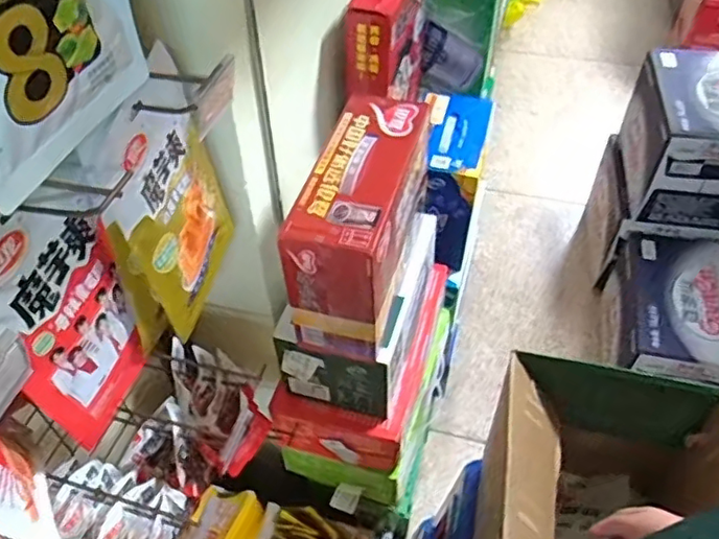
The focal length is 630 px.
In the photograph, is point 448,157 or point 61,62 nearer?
point 61,62

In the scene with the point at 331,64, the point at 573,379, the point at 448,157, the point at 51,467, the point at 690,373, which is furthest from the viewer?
the point at 690,373

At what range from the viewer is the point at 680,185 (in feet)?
5.218

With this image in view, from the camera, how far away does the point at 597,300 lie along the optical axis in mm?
1824

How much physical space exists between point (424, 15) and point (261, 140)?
1.786ft

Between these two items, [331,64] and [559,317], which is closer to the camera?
[331,64]

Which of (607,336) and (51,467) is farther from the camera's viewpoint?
(607,336)

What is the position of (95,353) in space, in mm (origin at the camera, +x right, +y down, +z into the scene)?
(-232, 74, 540)

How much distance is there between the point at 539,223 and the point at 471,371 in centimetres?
66.0

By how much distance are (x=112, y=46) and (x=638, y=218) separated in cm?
154.2

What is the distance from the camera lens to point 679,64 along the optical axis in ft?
5.451

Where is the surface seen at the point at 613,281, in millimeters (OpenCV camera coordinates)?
(714, 35, 1791)

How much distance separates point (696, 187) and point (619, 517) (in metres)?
1.203

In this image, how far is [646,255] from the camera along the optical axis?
1.622 metres

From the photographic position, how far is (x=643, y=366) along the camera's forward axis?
1.440 metres

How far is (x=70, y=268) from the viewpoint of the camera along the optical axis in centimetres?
49.4

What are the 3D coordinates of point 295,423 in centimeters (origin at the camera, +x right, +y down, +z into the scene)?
(-9.5, 22.6, 91.1)

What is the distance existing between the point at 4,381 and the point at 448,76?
1.106m

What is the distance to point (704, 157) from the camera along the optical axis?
4.978 feet

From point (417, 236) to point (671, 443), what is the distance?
417 millimetres

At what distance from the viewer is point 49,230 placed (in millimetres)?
469

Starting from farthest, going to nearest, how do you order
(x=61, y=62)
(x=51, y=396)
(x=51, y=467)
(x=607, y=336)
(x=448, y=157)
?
(x=607, y=336) → (x=448, y=157) → (x=51, y=467) → (x=51, y=396) → (x=61, y=62)

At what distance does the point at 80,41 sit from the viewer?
0.388 meters
